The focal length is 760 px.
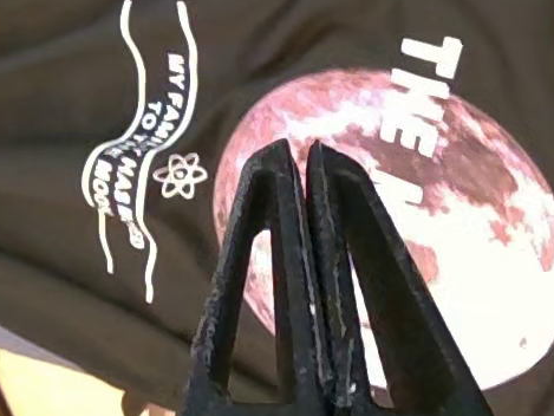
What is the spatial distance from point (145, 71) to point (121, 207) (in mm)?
61

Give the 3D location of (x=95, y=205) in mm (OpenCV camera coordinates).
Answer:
(-79, -1, 330)

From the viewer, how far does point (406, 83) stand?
25.6cm

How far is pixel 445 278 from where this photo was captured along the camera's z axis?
0.272 meters

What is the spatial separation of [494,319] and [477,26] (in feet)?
0.331

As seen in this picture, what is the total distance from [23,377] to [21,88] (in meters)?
1.141

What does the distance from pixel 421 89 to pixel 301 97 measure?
44 mm

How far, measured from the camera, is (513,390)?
0.280m

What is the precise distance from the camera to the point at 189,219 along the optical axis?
1.023ft

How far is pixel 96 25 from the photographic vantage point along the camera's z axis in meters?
0.304

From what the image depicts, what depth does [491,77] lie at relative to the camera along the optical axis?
0.242 metres

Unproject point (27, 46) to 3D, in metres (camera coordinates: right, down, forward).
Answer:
(-0.108, -0.070, 0.322)

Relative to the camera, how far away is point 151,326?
34.7cm

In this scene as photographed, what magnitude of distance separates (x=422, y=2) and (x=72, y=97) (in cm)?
15.2

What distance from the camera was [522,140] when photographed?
0.245 m

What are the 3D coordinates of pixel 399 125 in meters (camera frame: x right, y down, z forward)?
(0.041, -0.028, 0.261)

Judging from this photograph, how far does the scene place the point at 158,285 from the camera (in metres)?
0.334
